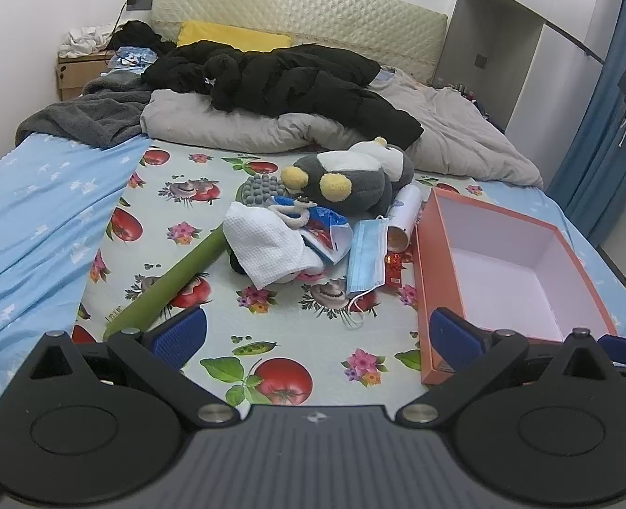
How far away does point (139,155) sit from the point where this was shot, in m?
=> Estimated at 0.712 meters.
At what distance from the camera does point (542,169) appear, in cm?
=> 215.5 centimeters from the camera.
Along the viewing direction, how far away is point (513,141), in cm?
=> It's 195.7 centimeters away.
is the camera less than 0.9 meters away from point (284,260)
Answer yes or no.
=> yes
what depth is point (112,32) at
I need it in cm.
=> Roughly 139.7 centimeters from the viewpoint.
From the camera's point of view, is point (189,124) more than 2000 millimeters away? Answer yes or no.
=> no
